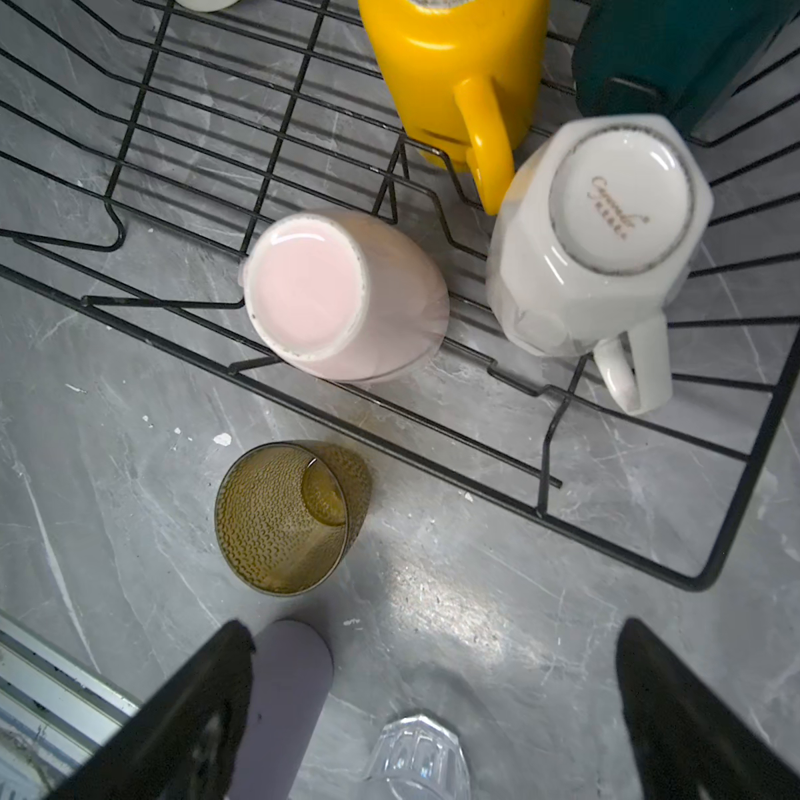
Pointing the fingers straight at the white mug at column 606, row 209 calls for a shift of 2 inches to the right and 3 inches up.
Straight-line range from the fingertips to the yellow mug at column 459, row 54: 7 inches.
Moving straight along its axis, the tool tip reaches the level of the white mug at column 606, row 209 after 4 inches.
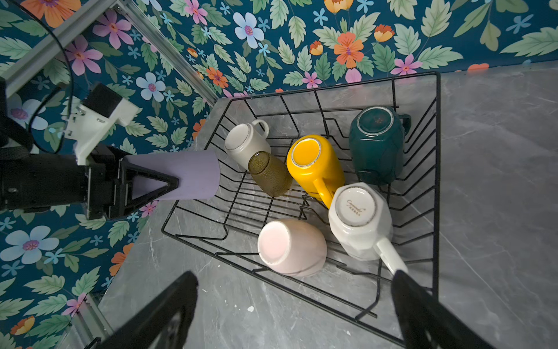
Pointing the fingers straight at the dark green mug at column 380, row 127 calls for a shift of 5 inches to the right and 1 inch up.
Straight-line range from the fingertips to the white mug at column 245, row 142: 14 inches.
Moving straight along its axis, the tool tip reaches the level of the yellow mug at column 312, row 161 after 8 inches.
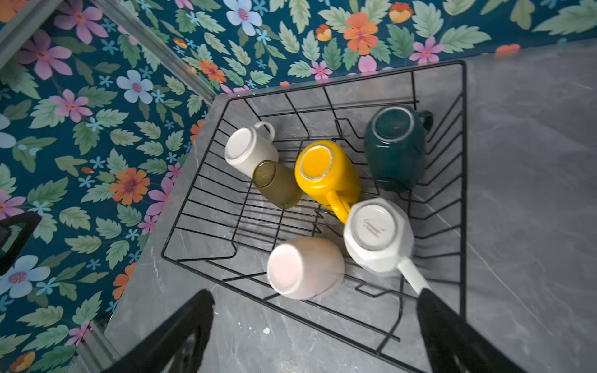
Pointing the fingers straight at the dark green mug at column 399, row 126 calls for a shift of 4 inches to the right and 1 inch up.
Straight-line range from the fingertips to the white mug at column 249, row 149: 13 inches.
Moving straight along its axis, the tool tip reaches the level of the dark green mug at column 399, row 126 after 7 inches.
